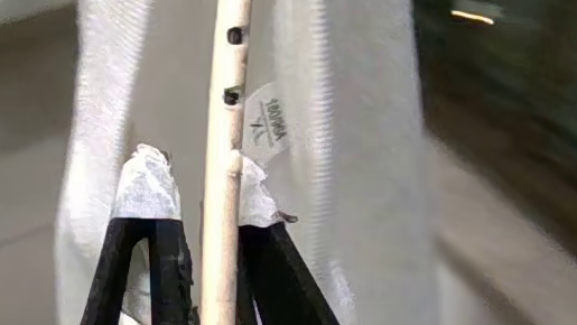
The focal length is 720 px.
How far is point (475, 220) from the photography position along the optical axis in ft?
2.886

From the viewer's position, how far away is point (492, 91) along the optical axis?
2.919 feet

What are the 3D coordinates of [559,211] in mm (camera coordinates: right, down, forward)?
(272, 52, 826)

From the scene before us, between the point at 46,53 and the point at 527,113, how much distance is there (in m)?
1.111

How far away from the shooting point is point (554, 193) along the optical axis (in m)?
0.840

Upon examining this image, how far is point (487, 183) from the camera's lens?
0.901m

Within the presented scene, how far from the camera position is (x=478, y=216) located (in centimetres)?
88.3

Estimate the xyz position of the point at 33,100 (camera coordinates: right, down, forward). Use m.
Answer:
(-0.536, -0.133, 1.467)

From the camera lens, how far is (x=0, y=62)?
1.563 meters

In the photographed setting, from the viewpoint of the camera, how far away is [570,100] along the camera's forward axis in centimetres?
80.5

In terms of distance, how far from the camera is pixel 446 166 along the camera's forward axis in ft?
3.102

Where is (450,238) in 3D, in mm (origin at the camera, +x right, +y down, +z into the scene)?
(174, 86, 863)

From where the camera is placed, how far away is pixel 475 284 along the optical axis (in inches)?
32.48
